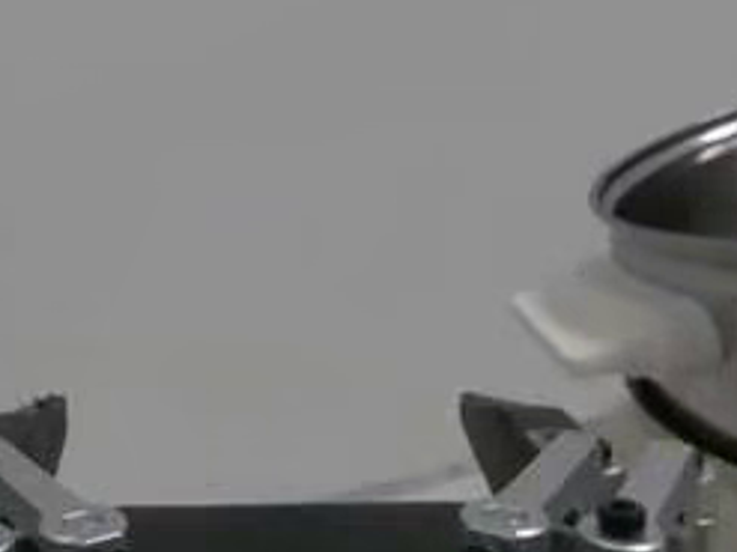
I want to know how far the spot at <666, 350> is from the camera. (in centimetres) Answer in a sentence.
The camera sees the spot at <666, 350> at a depth of 31.9 centimetres.

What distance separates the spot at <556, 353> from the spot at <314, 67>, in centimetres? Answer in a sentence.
The vector from the spot at <556, 353> to the spot at <314, 67> has a length of 34.8 centimetres.

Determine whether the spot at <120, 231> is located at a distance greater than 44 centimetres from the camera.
yes

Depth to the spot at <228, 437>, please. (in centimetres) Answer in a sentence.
The estimated depth of the spot at <228, 437> from the camera is 67.8 centimetres.

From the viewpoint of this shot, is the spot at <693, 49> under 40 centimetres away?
no

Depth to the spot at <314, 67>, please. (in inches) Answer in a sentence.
The z-distance from the camera to the spot at <314, 67> is 24.6 inches.

